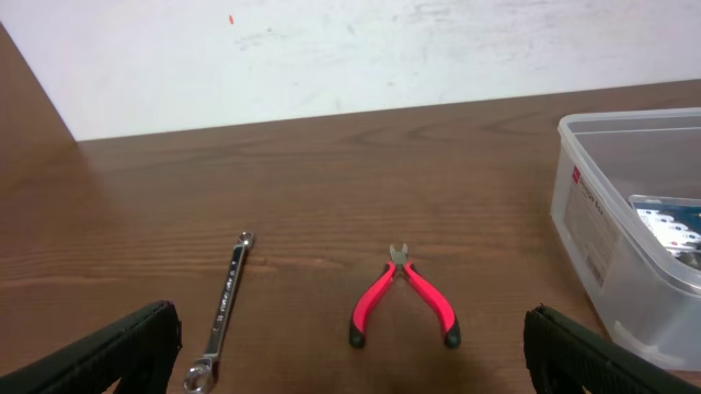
### If this image were shown on a transparent display and viewed from its back, is the pliers at pixel (398, 264) to the left or right of the silver wrench at pixel (200, 378)?
Left

### After rotating the image 180 degrees, does the pliers at pixel (398, 264) appear to the left of the silver wrench at pixel (200, 378)?
Yes

